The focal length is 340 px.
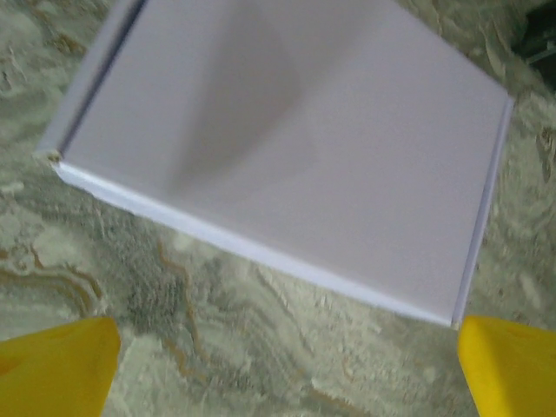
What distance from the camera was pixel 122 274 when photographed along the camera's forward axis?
0.504 ft

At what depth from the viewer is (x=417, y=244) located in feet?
0.556

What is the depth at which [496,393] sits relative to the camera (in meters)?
0.078

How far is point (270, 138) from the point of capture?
0.142m

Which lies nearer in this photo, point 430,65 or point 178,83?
point 178,83

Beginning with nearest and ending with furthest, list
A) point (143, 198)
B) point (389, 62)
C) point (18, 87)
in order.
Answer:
point (143, 198), point (18, 87), point (389, 62)

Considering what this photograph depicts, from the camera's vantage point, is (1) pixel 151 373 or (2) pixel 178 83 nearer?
(2) pixel 178 83

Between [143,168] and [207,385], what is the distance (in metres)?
0.110

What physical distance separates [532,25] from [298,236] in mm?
275

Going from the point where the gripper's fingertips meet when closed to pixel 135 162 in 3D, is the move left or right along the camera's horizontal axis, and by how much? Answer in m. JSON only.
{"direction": "left", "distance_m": 0.054}

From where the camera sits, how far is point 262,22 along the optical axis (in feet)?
0.469

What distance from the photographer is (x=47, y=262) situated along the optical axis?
0.469 feet

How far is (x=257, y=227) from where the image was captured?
0.138 metres

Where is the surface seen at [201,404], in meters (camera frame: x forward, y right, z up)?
(0.163, -0.039, -0.094)

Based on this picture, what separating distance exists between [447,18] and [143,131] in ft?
0.775

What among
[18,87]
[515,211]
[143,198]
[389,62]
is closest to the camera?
[143,198]

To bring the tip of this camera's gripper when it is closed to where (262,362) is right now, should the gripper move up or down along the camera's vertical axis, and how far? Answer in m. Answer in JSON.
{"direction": "down", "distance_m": 0.045}

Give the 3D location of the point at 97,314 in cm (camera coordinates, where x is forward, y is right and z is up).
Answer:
(14.9, -8.1, -4.7)

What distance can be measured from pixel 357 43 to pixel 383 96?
0.028m

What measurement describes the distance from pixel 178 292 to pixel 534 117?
0.992ft

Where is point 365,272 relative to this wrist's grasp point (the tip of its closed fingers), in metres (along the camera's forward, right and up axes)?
(0.064, 0.037, 0.006)

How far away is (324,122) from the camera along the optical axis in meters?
0.152

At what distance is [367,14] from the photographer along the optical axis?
164 millimetres

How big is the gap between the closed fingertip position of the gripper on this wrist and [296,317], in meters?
0.096

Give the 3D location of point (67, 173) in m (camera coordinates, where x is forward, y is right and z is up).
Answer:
(0.118, -0.075, 0.013)

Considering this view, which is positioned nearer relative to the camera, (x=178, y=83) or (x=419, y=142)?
(x=178, y=83)

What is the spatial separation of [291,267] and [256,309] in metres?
0.035
